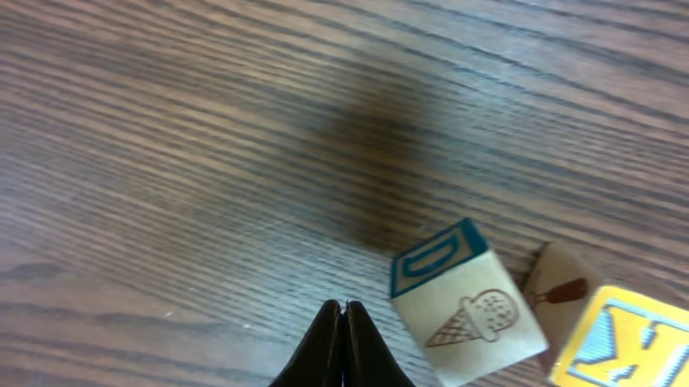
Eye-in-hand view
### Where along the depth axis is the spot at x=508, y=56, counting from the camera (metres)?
Along the camera's viewing axis, the spot at x=508, y=56 is 0.102 m out.

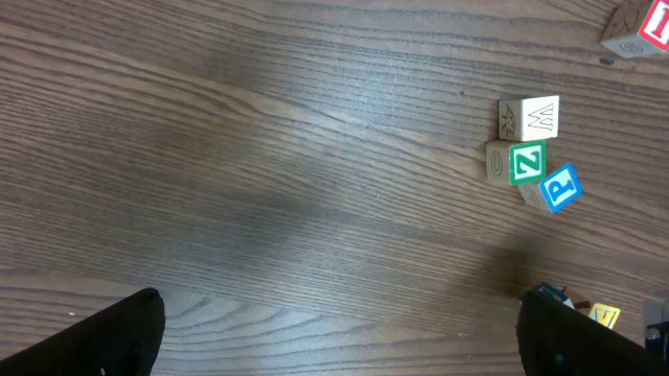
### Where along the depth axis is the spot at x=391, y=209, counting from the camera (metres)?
Along the camera's viewing axis, the spot at x=391, y=209 is 0.273 m out.

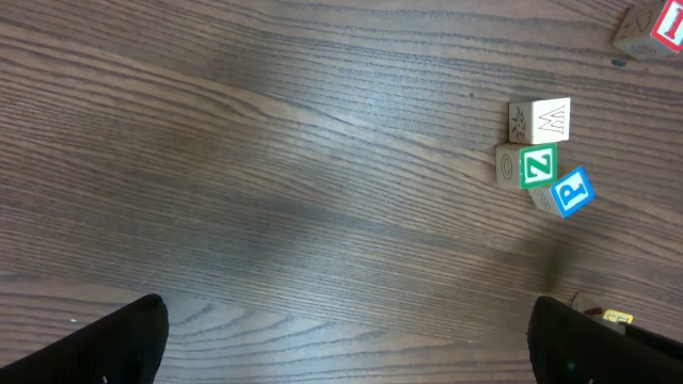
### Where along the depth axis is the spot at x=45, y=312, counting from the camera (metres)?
Along the camera's viewing axis, the spot at x=45, y=312 is 0.247 m out.

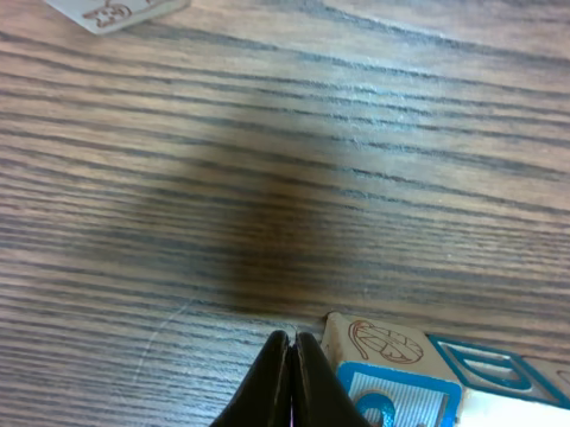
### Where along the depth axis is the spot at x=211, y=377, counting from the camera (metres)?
Along the camera's viewing axis, the spot at x=211, y=377 is 0.121 m out.

